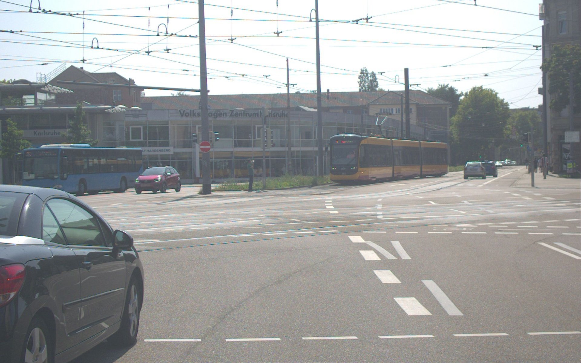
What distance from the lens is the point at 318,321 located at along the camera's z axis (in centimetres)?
1049

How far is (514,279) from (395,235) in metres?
7.20

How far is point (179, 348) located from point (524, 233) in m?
14.4

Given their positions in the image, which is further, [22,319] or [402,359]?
[402,359]

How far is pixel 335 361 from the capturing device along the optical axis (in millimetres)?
8334

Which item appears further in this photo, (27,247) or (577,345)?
(577,345)

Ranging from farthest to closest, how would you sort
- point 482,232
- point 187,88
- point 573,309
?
point 187,88 → point 482,232 → point 573,309

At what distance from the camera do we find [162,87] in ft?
178

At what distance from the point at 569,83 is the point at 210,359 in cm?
7477

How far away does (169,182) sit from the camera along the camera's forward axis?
5984cm

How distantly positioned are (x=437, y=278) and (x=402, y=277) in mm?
481

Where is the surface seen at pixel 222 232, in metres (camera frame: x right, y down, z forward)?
(-1.43, 1.18, 22.51)

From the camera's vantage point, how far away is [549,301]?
1206 centimetres

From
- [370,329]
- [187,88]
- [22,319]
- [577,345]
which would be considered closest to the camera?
[22,319]

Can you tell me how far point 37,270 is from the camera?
6.32 meters

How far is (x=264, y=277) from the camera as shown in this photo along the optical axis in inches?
565

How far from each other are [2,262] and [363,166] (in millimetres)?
63535

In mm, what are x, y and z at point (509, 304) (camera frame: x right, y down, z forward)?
(2489, 1422, 11694)

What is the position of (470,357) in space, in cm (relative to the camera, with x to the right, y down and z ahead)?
(151, 148, 859)

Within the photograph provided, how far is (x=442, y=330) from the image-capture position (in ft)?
32.8

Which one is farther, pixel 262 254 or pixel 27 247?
pixel 262 254

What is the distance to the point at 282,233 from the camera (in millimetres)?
22073

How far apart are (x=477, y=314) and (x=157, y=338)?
11.7ft
